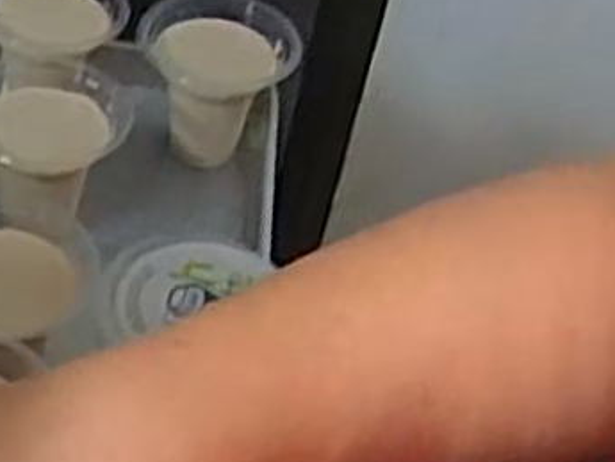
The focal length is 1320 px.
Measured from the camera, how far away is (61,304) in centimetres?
63.1

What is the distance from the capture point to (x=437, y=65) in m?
1.34

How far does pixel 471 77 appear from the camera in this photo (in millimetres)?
1356

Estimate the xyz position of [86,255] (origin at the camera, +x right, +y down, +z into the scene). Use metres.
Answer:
(-0.109, 0.012, 0.648)

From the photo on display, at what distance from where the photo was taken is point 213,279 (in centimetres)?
64.6

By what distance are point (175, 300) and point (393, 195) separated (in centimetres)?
87.3

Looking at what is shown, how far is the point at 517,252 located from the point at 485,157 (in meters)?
1.08

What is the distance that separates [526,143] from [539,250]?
1.07 m

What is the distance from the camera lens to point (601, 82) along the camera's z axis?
136.0cm

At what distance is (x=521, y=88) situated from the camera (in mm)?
1370

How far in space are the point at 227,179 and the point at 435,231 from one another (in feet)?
1.45

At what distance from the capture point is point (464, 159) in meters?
1.46

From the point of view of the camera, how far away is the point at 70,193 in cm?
67.7

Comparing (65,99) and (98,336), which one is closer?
(98,336)

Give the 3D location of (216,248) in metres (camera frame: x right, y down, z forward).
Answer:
(-0.045, 0.009, 0.650)

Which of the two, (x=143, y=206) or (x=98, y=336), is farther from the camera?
(x=143, y=206)

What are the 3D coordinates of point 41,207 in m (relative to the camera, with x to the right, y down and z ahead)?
(-0.136, -0.012, 0.668)

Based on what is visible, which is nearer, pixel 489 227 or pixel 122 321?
pixel 489 227

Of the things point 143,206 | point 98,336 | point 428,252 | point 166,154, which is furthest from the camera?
point 166,154

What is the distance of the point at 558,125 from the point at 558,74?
7.5 centimetres

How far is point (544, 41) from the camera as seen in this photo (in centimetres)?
131.4

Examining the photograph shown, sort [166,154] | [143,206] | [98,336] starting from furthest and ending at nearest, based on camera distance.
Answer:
[166,154] → [143,206] → [98,336]

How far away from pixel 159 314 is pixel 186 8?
0.807ft
